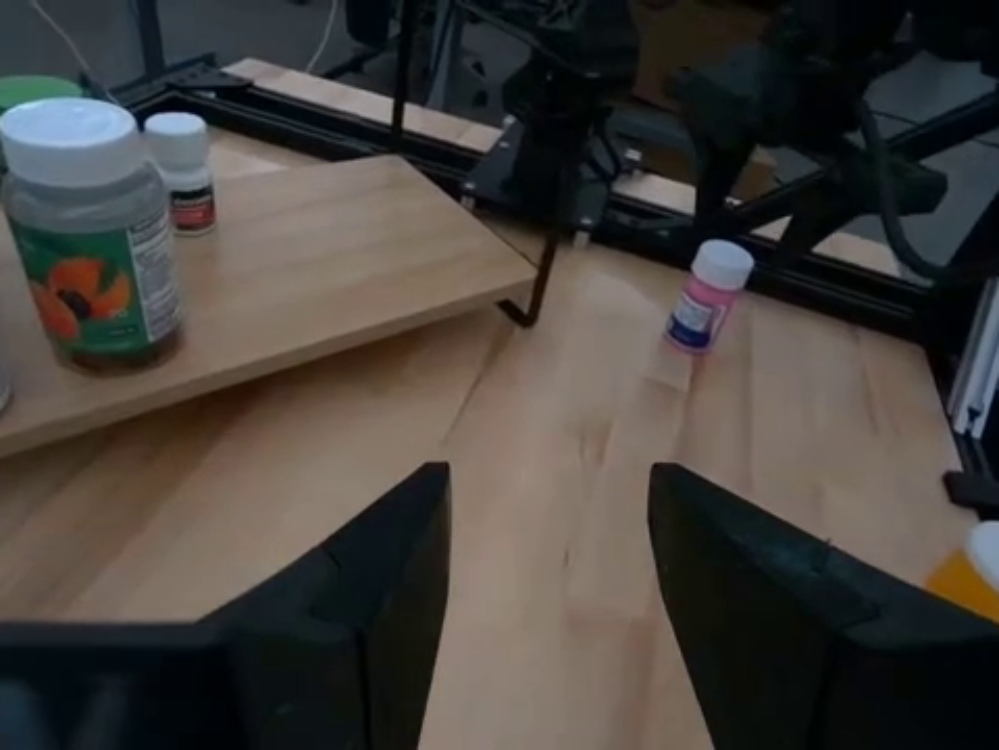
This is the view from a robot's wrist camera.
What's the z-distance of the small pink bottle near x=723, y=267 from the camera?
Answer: 0.463 meters.
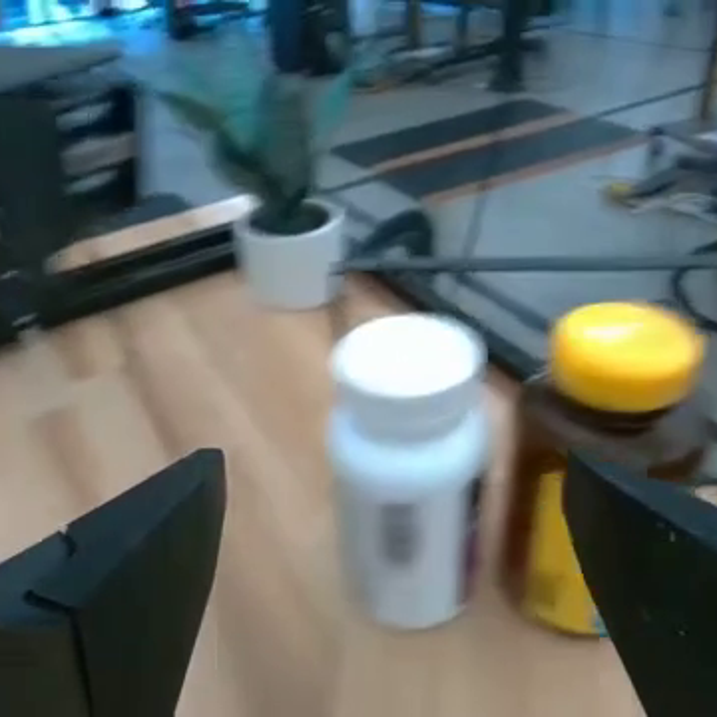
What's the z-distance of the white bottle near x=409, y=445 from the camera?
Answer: 0.231 meters.
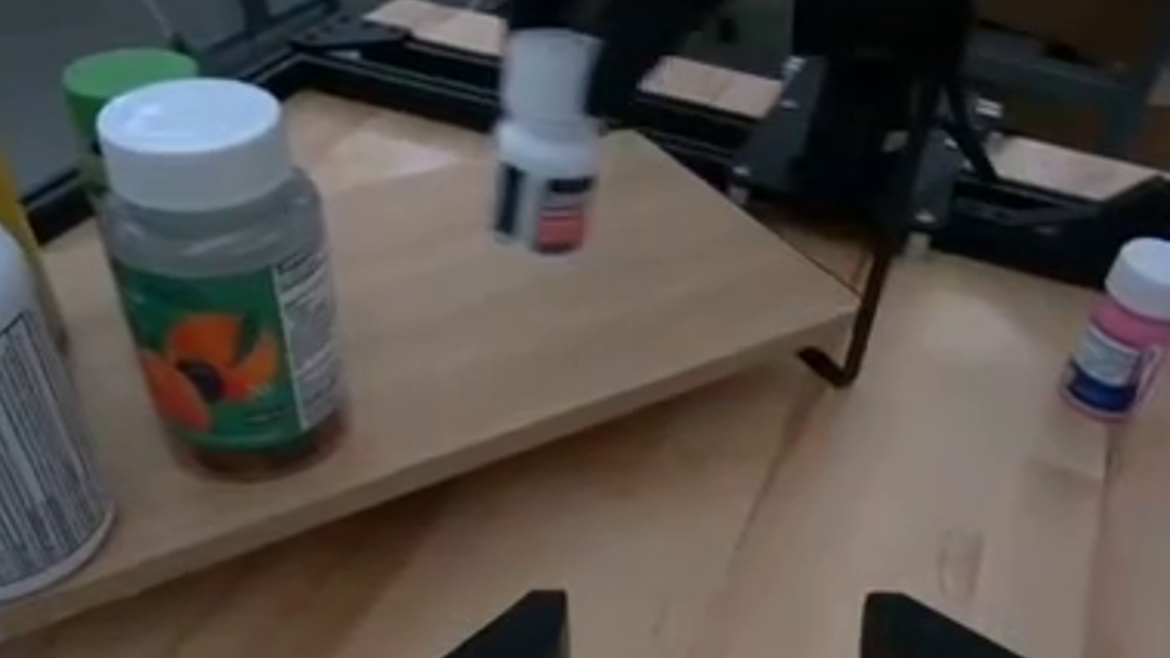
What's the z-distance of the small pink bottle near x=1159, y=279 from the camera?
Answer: 0.429 meters.
